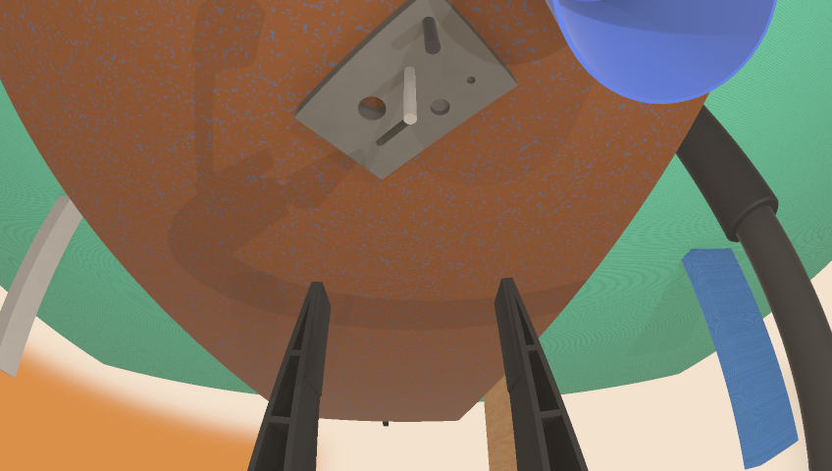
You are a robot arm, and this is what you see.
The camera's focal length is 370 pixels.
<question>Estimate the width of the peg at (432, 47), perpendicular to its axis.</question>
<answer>Around 8 mm</answer>
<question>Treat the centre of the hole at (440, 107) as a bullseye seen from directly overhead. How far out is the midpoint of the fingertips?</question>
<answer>Around 25 mm</answer>
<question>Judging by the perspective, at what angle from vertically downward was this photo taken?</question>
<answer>Around 52 degrees</answer>
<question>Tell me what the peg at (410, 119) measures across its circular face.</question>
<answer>Around 7 mm</answer>
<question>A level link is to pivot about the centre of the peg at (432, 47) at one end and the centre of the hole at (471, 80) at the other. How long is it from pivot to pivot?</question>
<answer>Around 47 mm</answer>
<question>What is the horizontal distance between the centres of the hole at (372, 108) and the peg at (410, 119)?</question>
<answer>Around 37 mm</answer>
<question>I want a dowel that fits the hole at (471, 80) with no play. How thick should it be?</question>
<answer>Around 5 mm</answer>
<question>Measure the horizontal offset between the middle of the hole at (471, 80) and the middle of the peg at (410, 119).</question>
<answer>Around 39 mm</answer>
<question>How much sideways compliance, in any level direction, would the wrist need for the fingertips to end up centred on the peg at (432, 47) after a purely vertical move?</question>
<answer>Around 46 mm</answer>
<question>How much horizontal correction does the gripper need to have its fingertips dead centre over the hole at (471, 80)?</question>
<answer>Around 39 mm</answer>
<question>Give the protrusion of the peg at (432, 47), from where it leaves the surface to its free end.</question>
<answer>Around 39 mm</answer>
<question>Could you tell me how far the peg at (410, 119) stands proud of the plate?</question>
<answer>Around 55 mm</answer>
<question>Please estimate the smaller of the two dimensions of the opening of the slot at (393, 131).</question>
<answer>Around 6 mm</answer>
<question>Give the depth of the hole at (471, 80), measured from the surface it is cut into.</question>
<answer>Around 5 mm</answer>
